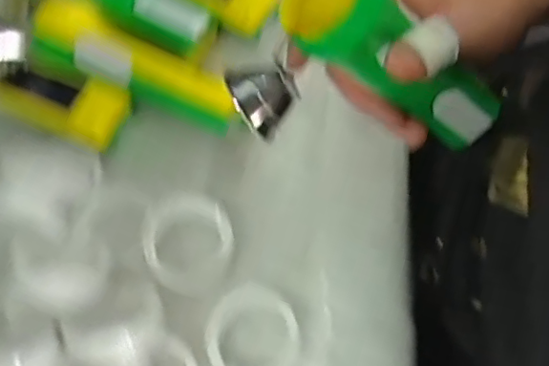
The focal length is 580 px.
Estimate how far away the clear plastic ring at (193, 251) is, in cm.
35.8
